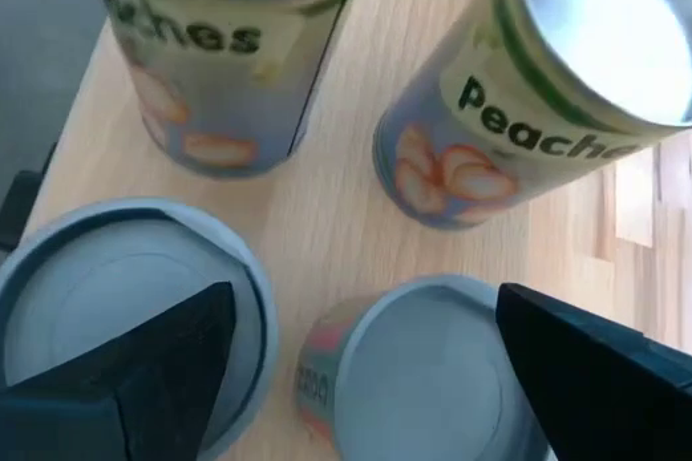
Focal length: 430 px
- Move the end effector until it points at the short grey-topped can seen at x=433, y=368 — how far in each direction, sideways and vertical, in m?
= right by 0.015; down by 0.017
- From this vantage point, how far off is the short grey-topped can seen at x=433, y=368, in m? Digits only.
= 0.109
